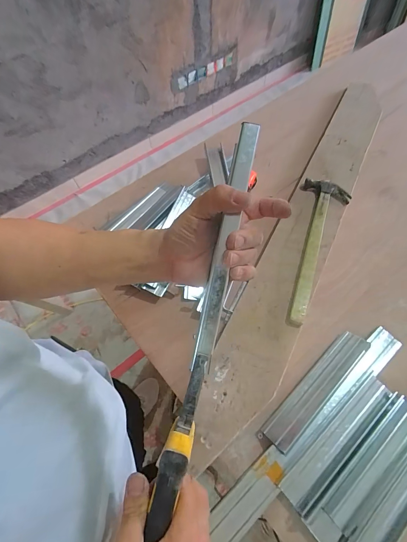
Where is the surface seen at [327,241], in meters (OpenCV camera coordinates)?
(0.274, -0.066, 0.615)

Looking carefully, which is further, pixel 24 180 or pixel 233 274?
pixel 24 180

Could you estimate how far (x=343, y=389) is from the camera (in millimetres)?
470

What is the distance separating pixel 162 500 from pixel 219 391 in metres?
0.259

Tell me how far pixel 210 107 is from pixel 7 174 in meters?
1.478

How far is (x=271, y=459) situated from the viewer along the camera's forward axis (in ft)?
1.397

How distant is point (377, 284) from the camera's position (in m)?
0.588

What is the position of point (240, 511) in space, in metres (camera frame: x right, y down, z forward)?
(0.053, 0.343, 0.395)

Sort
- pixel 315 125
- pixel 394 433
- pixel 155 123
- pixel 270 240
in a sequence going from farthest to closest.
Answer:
pixel 155 123 > pixel 315 125 > pixel 270 240 > pixel 394 433

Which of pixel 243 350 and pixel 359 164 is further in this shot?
pixel 359 164

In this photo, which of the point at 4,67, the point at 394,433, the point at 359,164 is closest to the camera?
the point at 394,433

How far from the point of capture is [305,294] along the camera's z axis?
1.736 ft

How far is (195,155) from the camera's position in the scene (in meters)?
0.794

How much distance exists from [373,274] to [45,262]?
2.017ft

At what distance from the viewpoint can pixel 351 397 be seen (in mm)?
462

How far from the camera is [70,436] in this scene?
23.7 cm

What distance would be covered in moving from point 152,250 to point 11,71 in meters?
1.441

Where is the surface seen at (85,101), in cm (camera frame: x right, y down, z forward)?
(-61.5, -88.2, 144.3)

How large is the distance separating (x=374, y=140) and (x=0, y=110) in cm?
155.2

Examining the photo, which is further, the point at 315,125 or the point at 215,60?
the point at 215,60

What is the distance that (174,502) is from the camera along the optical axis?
217mm

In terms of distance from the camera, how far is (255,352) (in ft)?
1.642

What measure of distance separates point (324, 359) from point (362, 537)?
0.239m
